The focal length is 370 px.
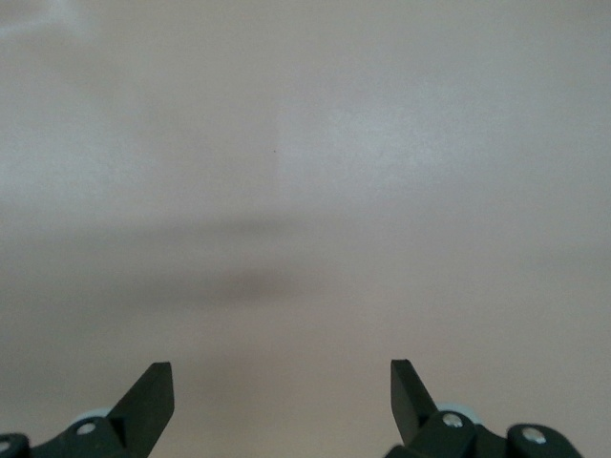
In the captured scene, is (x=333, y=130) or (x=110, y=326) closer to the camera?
(x=333, y=130)

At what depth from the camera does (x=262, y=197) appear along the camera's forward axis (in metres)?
0.57

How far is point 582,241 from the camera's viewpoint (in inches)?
21.95

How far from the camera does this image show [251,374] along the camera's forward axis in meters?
0.61

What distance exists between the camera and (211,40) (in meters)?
0.54

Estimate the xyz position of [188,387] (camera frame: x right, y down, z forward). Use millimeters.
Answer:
(-199, 262, 611)

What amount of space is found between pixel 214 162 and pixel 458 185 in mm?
370

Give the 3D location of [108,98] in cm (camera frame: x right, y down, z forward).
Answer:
(-30.2, -19.9, 55.3)

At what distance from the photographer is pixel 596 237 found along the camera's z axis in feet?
1.82

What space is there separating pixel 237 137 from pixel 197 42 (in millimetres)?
149

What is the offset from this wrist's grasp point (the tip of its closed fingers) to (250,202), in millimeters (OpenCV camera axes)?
(-77, -102, 404)

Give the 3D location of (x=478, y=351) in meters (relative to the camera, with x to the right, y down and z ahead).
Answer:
(0.274, 0.194, 0.588)

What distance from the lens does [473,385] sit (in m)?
0.60

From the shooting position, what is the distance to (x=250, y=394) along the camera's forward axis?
0.61 metres

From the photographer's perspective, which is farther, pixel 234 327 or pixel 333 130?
pixel 234 327

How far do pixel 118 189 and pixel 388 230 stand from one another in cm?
42.2

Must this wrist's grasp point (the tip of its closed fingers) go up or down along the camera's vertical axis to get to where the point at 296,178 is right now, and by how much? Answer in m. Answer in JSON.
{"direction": "up", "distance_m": 0.138}

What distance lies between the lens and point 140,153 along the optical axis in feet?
1.85

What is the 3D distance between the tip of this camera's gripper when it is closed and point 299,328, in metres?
0.44

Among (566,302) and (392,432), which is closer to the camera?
(566,302)

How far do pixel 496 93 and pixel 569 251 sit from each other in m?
0.27

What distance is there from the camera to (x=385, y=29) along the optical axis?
1.728 feet

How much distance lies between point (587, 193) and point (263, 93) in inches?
19.89

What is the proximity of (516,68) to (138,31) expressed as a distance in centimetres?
55.2

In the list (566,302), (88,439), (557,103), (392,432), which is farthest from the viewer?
(392,432)

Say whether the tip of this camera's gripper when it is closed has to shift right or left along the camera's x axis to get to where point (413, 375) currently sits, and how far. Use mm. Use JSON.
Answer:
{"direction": "right", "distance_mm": 49}

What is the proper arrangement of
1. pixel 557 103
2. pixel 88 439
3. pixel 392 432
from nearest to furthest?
1. pixel 88 439
2. pixel 557 103
3. pixel 392 432
